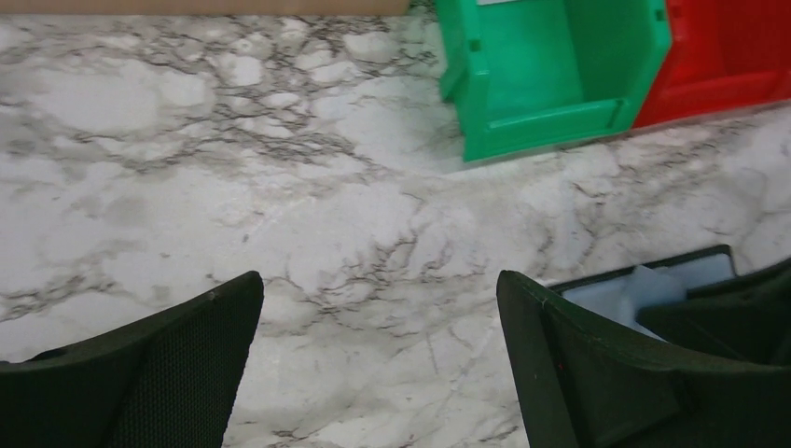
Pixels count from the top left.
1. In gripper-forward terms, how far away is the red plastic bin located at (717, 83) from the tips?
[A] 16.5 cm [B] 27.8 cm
[A]
